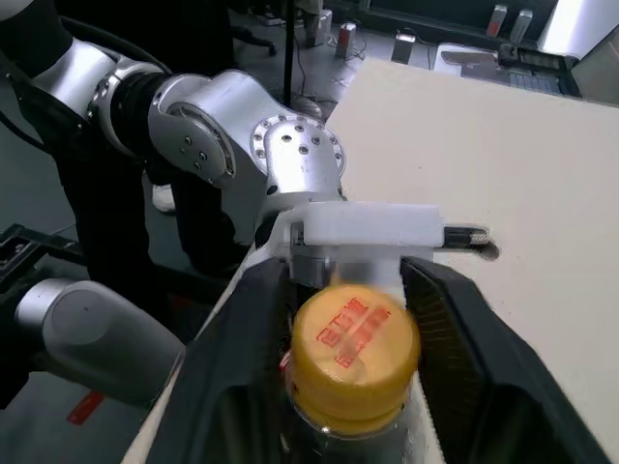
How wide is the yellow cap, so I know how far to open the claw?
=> about 25 mm
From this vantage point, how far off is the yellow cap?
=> about 78 mm
